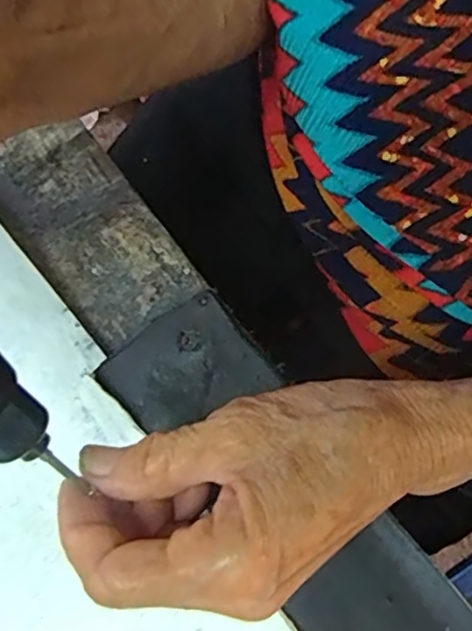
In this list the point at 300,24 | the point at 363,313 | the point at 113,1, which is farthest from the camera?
the point at 363,313

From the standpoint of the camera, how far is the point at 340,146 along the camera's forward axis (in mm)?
272

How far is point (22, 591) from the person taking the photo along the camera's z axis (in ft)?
0.802

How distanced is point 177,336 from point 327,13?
13.6 cm

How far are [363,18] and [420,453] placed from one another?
0.156 m

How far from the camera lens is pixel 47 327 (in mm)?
264

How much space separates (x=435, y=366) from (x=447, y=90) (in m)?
0.141

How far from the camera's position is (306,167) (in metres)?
0.309

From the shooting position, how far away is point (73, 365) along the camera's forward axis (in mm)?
260

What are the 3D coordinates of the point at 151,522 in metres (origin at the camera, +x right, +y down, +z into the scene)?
(-0.028, 0.070, 0.212)

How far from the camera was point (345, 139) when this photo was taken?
10.58 inches

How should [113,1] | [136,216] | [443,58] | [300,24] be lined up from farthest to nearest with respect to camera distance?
[136,216], [300,24], [443,58], [113,1]

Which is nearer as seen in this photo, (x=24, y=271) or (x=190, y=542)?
(x=190, y=542)

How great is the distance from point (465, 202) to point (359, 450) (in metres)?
0.125

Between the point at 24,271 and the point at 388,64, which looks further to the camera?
the point at 24,271

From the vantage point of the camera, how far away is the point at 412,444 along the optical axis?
7.19 inches

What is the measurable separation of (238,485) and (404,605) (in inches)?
3.68

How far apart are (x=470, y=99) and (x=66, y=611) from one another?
0.247m

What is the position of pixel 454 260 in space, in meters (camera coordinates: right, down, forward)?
(0.090, -0.023, 0.253)

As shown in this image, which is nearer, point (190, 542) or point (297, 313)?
point (190, 542)

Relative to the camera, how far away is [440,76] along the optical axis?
0.234 m

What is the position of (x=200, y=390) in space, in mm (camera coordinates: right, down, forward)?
(-14, 30, 248)

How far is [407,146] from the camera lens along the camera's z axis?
10.12 inches
